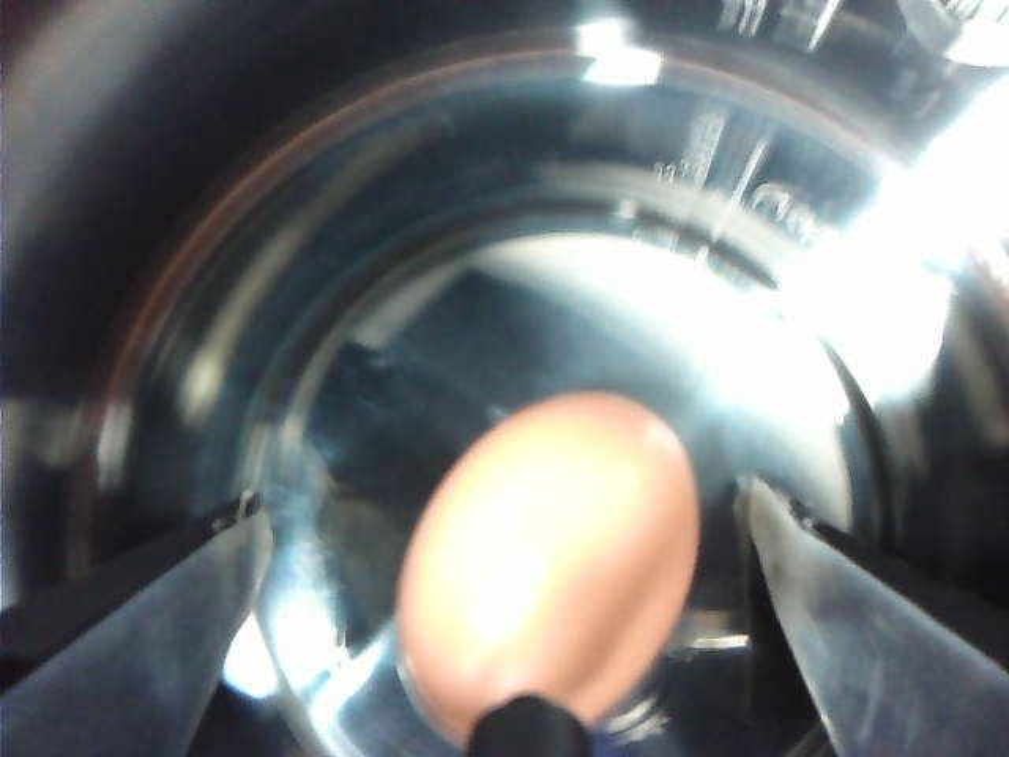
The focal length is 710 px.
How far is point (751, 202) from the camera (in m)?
0.14
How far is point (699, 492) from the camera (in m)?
0.15
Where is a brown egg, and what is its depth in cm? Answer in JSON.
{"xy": [547, 568], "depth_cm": 9.7}
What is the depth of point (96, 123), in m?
0.11
